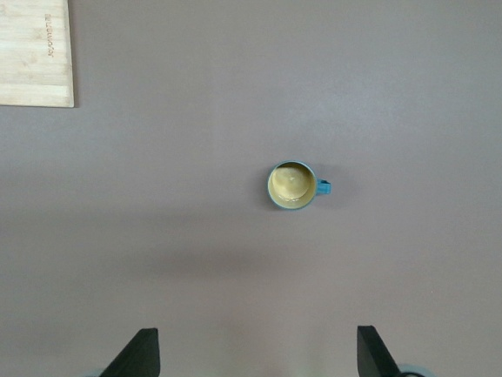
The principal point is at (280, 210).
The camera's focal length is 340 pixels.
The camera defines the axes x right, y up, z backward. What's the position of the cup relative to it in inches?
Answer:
(0.9, 2.0, -24.8)
